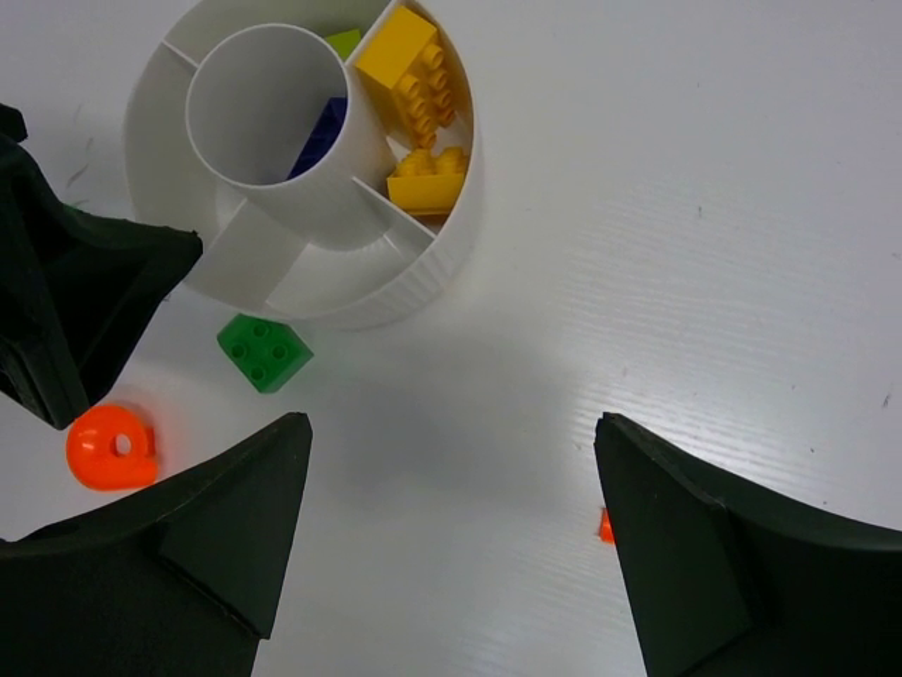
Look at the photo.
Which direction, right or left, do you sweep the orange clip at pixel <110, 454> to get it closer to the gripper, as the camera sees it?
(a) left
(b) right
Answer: (b)
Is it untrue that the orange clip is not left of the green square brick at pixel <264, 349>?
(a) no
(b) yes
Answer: (b)
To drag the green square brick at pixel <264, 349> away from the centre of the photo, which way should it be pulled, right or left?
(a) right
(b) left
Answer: (b)
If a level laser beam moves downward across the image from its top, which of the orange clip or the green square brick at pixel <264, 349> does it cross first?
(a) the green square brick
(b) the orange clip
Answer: (a)
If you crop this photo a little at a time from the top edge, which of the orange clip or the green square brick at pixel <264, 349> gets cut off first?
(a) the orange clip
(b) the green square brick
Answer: (b)
